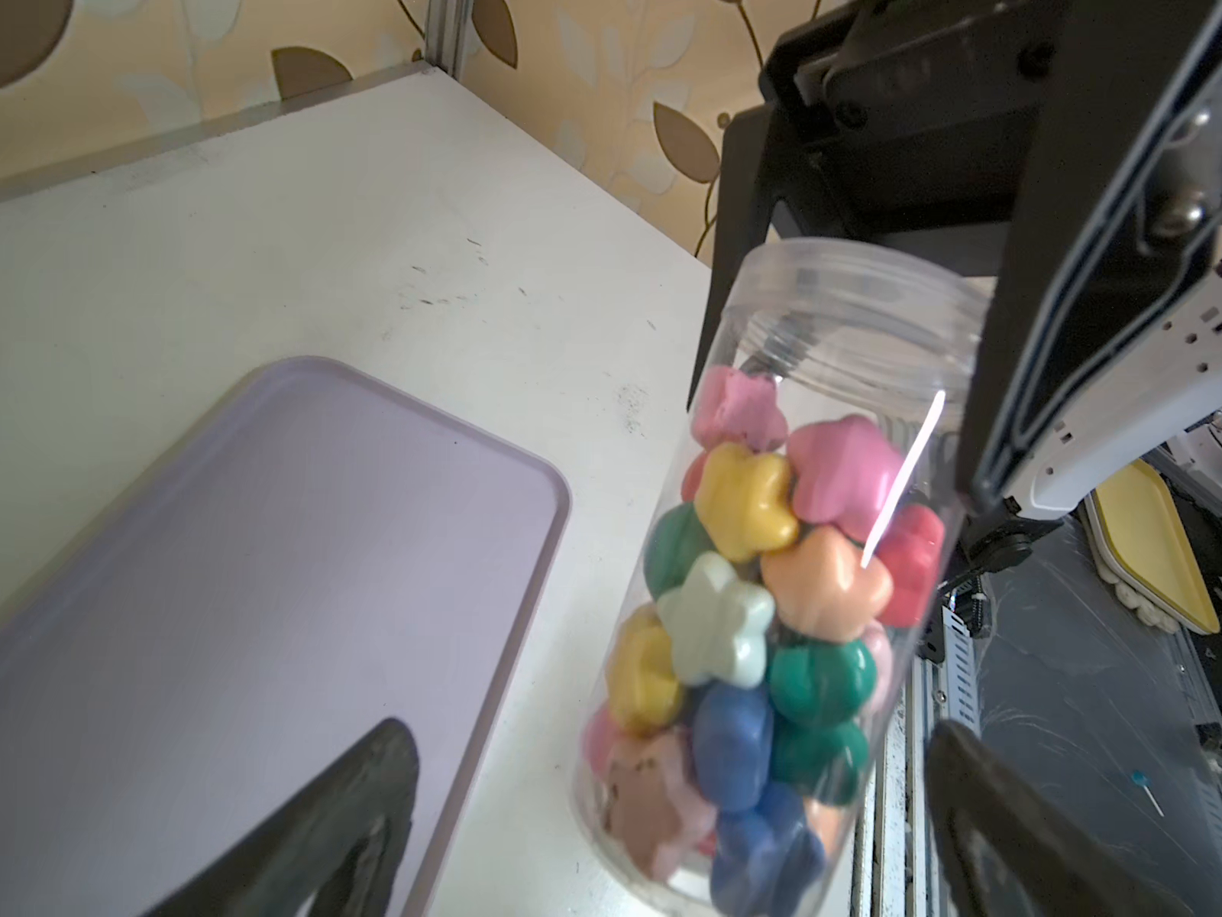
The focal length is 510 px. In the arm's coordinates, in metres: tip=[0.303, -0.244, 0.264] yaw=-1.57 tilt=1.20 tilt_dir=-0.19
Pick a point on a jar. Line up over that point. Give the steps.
Jar: pixel (799, 542)
Spot straight below the gripper: (474, 850)
Error right in the picture ≈ 0.019 m
Error up in the picture ≈ 0.034 m
Picture right, in the arm's axes = (cos(yaw), sin(yaw)) = (cos(-1.57), sin(-1.57)) = (0.001, -1.000)
Picture up, in the arm's axes = (-sin(yaw), cos(yaw)) = (1.000, 0.001)
Move = error right × picture right + error up × picture up = 0.019 × (0.001, -1.000) + 0.034 × (1.000, 0.001) = (0.034, -0.019) m
Target = tip + move = (0.303, -0.244) + (0.034, -0.019) = (0.337, -0.263) m
Distance to move = √(0.034² + (-0.019)²) = 0.039 m
Lined up to begin with (within 0.02 m)? 0.039 ≥ 0.02, so no
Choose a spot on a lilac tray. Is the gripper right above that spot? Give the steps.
Lilac tray: pixel (305, 590)
Spot straight below the gripper: (474, 850)
Error right in the picture ≈ -0.121 m
Error up in the picture ≈ 0.111 m
Picture right, in the arm's axes = (cos(yaw), sin(yaw)) = (cos(-1.57), sin(-1.57)) = (0.001, -1.000)
Picture up, in the arm's axes = (-sin(yaw), cos(yaw)) = (1.000, 0.001)
Move = error right × picture right + error up × picture up = -0.121 × (0.001, -1.000) + 0.111 × (1.000, 0.001) = (0.111, 0.121) m
Target = tip + move = (0.303, -0.244) + (0.111, 0.121) = (0.414, -0.123) m
Distance to move = √(0.111² + 0.121²) = 0.164 m
Lined up (within 0.02 m)? 0.164 ≥ 0.02, so no
